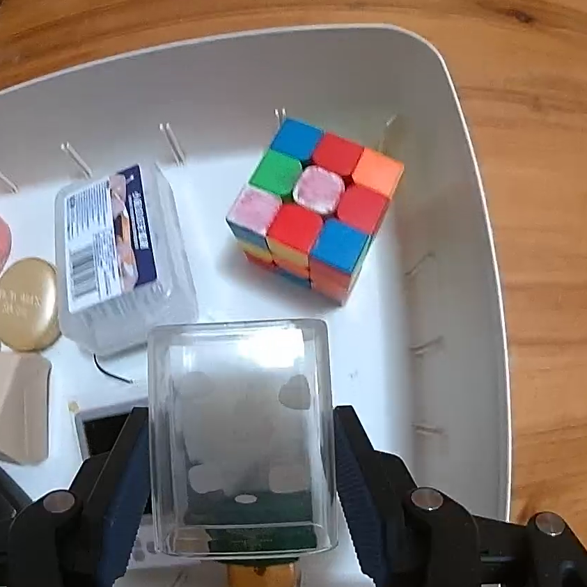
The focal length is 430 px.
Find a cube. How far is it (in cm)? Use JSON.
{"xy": [278, 171], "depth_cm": 16.1}
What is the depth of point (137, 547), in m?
0.169
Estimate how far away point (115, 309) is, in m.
0.174
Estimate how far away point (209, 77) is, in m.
0.168
